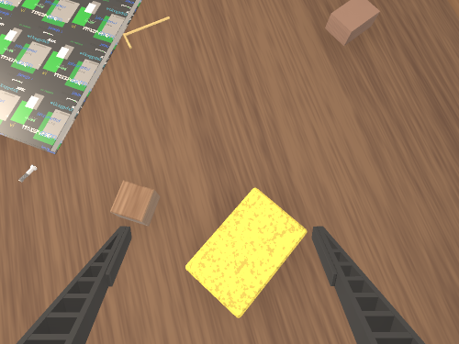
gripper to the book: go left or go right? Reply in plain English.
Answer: With the gripper as reference, the book sits to the left.
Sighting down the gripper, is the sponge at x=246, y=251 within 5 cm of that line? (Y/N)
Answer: N
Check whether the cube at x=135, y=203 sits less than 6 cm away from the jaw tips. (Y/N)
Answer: N
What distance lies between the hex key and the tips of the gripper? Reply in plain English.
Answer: The gap between the jaw tips and the hex key is about 30.0 cm.
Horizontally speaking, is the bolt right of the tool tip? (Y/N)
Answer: N
